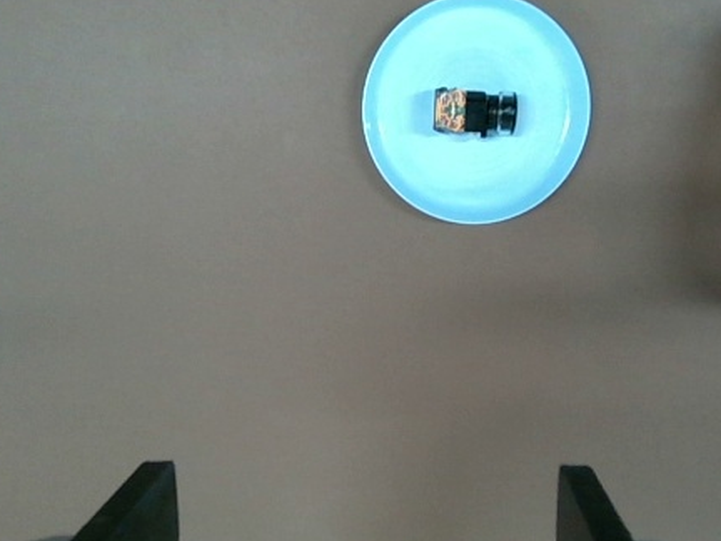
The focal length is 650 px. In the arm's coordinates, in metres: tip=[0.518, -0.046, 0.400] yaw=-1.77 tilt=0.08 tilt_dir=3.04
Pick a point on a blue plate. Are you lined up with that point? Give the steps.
Blue plate: pixel (474, 40)
Going straight down, the gripper lands at: (392, 246)
Error right in the image: about 0.071 m
Error up in the image: about 0.172 m
Image right, in the arm's axes = (cos(yaw), sin(yaw)) = (cos(-1.77), sin(-1.77)) = (-0.198, -0.980)
Image up, in the arm's axes = (-sin(yaw), cos(yaw)) = (0.980, -0.198)
Move = error right * image right + error up * image up = 0.071 * (-0.198, -0.980) + 0.172 * (0.980, -0.198) = (0.155, -0.104) m
Goal = tip + move = (0.518, -0.046) + (0.155, -0.104) = (0.673, -0.150) m
Length of the move = sqrt(0.155^2 + (-0.104)^2) = 0.187 m
Lined up (within 0.02 m)? 0.187 >= 0.02, so no
